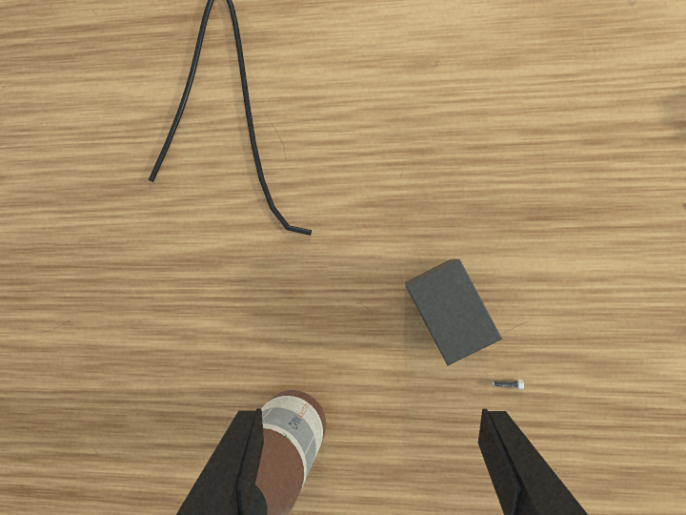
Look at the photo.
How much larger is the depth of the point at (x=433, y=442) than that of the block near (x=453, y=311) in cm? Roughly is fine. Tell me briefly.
My estimate is 6 cm.
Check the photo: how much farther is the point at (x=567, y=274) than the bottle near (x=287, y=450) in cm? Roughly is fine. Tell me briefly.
The point at (x=567, y=274) is 7 cm farther back.
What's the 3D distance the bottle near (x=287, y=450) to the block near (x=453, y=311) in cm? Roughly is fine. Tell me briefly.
My estimate is 12 cm.
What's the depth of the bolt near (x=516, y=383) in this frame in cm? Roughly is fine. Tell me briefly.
It's roughly 32 cm from the lens.
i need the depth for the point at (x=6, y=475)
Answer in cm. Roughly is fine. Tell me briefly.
I'd estimate 37 cm.
